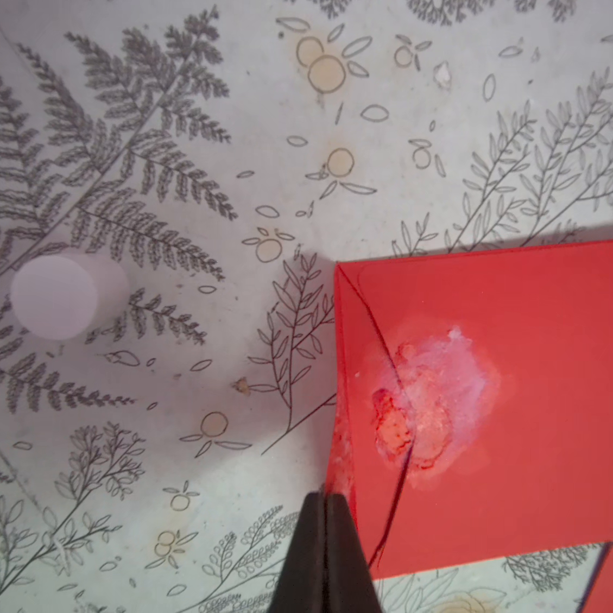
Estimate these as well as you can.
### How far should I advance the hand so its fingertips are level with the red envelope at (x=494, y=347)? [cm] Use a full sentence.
Along where the gripper points, the separation between its tips and the red envelope at (x=494, y=347) is 4 cm.

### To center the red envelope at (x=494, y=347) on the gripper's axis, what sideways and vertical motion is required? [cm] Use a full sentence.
The in-plane displacement from the gripper axis to the red envelope at (x=494, y=347) amounts to 5 cm right and 2 cm up.

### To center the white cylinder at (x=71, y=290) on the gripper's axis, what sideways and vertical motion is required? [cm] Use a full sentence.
To center the white cylinder at (x=71, y=290) on the tool axis, the gripper moves 6 cm left and 5 cm up.

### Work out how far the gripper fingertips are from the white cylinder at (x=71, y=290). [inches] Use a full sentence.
The distance separating the white cylinder at (x=71, y=290) from the fingertips is 3 in.

